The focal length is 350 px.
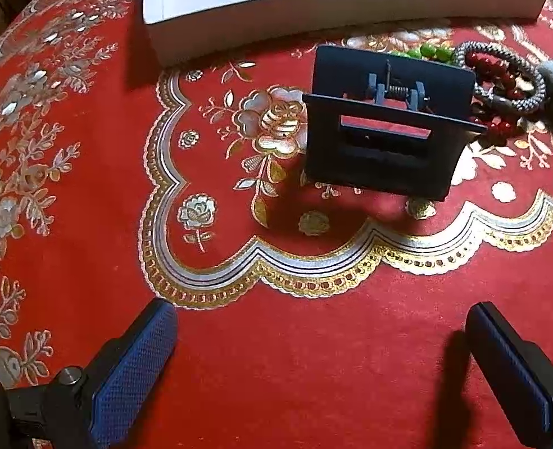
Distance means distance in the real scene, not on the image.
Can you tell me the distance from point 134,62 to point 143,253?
14.3cm

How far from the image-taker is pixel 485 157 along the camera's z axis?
0.144 metres

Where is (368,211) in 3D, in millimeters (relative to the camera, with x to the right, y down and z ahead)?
(37, -5, 136)

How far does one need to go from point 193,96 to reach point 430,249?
143mm

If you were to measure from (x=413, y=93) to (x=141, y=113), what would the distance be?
0.141m

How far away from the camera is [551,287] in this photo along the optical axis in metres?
0.111

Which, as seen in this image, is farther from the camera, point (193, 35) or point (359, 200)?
point (193, 35)

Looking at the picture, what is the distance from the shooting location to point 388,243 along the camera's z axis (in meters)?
0.129

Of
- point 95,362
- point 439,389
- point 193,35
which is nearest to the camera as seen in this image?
point 95,362

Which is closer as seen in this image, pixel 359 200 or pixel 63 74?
pixel 359 200

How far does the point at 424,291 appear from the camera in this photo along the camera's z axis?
11.9 cm

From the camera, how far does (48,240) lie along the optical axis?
14.4 centimetres

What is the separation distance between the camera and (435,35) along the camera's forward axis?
0.639 feet

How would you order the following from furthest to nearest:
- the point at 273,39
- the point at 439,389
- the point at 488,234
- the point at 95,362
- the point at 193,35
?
the point at 273,39 → the point at 193,35 → the point at 488,234 → the point at 439,389 → the point at 95,362

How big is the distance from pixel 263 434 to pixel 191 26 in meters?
0.202

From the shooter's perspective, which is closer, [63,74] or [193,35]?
[193,35]

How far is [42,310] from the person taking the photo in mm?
127

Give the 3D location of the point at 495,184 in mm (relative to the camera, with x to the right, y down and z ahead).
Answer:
(101, -18, 137)

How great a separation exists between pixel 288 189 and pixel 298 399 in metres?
0.083

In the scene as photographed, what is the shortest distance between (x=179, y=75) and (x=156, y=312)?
0.144 m

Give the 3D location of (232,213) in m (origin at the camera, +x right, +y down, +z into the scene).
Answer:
(-0.018, -0.005, 0.141)

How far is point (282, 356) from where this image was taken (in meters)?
0.113

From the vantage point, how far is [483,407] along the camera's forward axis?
3.74 inches
